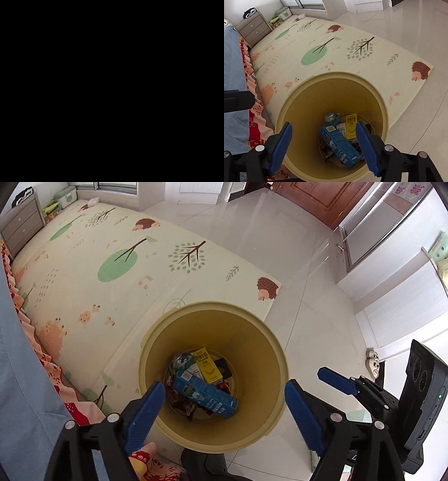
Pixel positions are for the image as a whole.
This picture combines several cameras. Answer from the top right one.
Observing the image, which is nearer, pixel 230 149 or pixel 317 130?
pixel 230 149

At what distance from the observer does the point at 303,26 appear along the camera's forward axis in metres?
1.19

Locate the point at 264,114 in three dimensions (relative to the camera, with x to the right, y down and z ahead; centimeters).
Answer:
(-41.1, 13.6, 63.1)

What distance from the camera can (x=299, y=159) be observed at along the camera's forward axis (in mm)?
296

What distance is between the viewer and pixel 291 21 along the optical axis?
1.46 metres

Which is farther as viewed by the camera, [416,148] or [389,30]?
[389,30]

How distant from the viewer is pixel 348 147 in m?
0.39

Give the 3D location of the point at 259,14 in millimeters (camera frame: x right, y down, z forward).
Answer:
(-1002, -1061, 1244)

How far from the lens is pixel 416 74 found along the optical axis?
551mm

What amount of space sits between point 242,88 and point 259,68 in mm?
587

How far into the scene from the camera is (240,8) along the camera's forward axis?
120.3 cm

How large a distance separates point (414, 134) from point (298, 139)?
0.45m

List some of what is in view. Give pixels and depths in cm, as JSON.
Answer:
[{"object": "blue carton", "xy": [339, 146], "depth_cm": 38.7}]

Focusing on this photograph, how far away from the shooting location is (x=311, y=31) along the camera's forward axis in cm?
107.0

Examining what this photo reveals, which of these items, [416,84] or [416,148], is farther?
[416,84]

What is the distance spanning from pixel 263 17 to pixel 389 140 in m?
1.93

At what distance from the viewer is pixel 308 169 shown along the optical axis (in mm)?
266

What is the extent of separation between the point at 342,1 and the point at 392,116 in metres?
1.14
